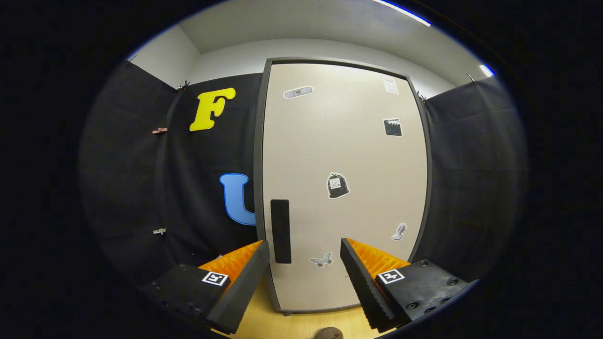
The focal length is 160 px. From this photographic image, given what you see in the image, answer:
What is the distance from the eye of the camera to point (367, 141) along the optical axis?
0.284 meters

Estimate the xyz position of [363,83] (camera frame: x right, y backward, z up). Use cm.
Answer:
(14.4, -29.5, 23.5)

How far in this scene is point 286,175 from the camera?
0.282m

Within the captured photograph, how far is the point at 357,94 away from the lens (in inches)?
11.51

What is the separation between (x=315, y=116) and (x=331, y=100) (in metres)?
0.056

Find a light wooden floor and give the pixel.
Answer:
[301,324]

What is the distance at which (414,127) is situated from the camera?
0.276m

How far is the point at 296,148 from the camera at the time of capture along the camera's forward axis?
28.5 cm

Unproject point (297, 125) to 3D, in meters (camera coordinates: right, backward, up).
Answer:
(-0.008, -0.288, 0.098)

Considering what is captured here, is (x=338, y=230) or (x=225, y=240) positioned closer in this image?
(x=338, y=230)

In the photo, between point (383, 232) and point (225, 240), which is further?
point (225, 240)

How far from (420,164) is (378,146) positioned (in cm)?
11.6

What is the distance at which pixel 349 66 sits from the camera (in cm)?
30.3

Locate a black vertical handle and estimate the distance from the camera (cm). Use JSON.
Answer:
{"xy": [280, 230], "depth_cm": 27.7}

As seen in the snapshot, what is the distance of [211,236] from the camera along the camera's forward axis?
0.668 meters

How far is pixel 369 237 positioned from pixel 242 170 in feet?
2.126

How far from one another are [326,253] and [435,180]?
3.029 ft

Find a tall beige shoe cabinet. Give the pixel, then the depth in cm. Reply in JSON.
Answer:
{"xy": [343, 155], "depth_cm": 28.3}

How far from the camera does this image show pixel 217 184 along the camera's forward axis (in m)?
0.713
